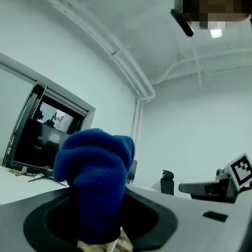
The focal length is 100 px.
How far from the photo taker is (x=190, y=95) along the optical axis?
90.02 inches

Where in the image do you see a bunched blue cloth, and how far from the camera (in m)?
[93, 170], 0.083 m

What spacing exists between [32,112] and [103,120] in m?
0.987

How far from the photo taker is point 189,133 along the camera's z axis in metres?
2.027

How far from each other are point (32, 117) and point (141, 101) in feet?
7.598

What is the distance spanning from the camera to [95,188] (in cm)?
7.7

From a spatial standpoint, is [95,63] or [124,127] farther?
[124,127]

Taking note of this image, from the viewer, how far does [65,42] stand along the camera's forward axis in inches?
43.70

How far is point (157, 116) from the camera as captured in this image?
2.469m

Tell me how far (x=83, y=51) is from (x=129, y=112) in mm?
1440

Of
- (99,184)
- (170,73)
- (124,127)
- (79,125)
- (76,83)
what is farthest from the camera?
(170,73)

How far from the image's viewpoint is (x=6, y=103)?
609 millimetres

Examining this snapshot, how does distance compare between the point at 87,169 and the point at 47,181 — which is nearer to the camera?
the point at 87,169

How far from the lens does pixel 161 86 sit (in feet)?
8.959

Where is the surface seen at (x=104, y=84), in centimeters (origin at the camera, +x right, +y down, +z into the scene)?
(-33.7, -71.8, 169.3)

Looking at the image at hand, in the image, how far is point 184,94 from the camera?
2.366 m

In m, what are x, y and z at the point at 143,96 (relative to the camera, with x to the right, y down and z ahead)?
(0.436, -0.688, 2.522)

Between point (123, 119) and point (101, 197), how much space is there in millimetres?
1972
